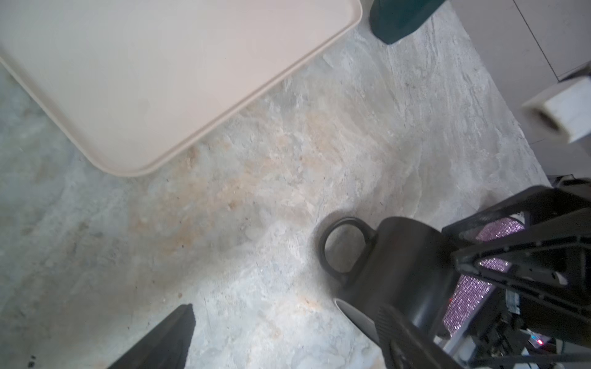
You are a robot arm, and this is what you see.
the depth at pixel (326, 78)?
26.8 cm
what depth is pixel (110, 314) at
16.2 cm
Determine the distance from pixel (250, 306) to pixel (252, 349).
3.4 cm
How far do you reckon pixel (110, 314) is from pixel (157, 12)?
27.0 cm
